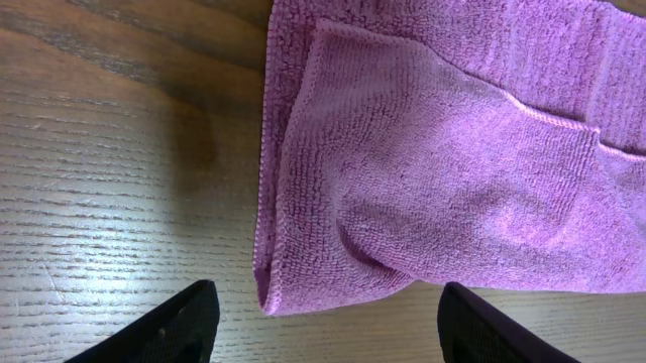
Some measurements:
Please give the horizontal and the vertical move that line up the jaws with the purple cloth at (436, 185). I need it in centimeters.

5.2 centimeters to the right and 0.5 centimeters up

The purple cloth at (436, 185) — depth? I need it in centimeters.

15.0 centimeters

